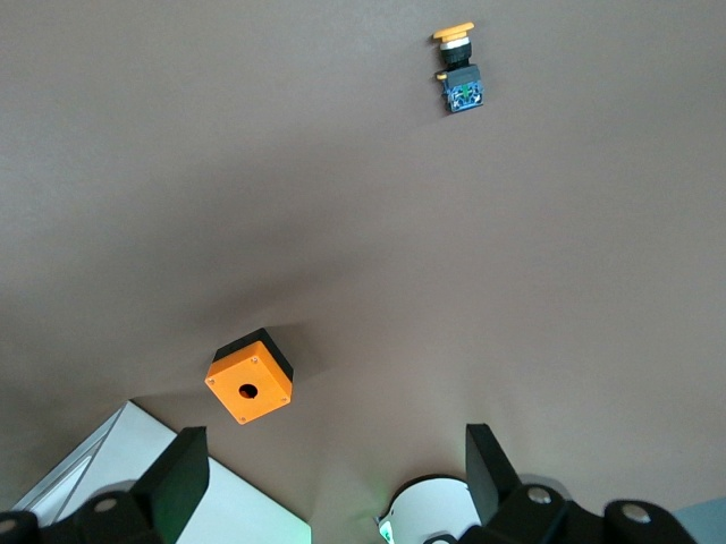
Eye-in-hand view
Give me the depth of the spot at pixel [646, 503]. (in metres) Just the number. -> 0.097
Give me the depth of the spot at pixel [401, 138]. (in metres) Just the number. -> 0.475
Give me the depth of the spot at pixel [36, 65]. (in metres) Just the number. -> 0.421
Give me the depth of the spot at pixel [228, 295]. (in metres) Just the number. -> 0.533
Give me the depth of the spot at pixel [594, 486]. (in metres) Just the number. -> 0.720
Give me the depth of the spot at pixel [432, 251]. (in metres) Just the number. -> 0.530
